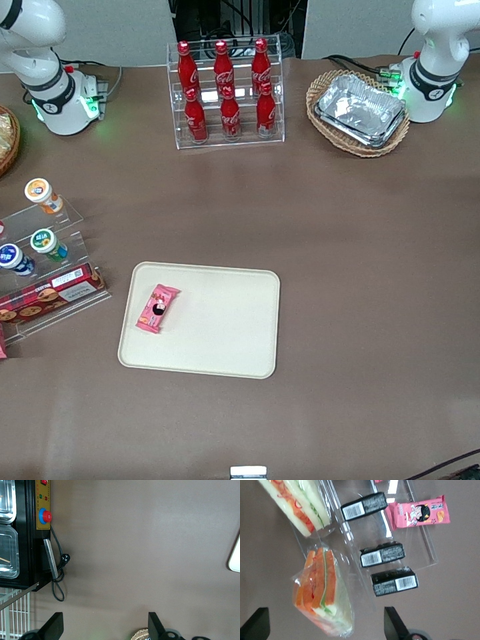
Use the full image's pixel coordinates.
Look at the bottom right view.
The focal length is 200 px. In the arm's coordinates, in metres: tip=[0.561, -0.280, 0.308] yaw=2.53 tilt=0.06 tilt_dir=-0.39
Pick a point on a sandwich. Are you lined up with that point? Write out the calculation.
Sandwich: pixel (323, 591)
Spot straight below the gripper: (345, 545)
Gap right in the image ≈ -0.015 m
Gap up in the image ≈ -0.017 m
Image right, in the arm's axes = (cos(yaw), sin(yaw)) = (cos(2.53), sin(2.53)) = (-0.819, 0.574)
Image up, in the arm's axes = (-sin(yaw), cos(yaw)) = (-0.574, -0.819)
Move = gap right × image right + gap up × image up = -0.015 × (-0.819, 0.574) + (-0.017) × (-0.574, -0.819) = (0.022, 0.005) m
Target = tip + move = (0.561, -0.280) + (0.022, 0.005) = (0.583, -0.275) m
Length of the move = √(0.022² + 0.005²) = 0.023 m
Lined up (within 0.02 m)? 0.023 ≥ 0.02, so no
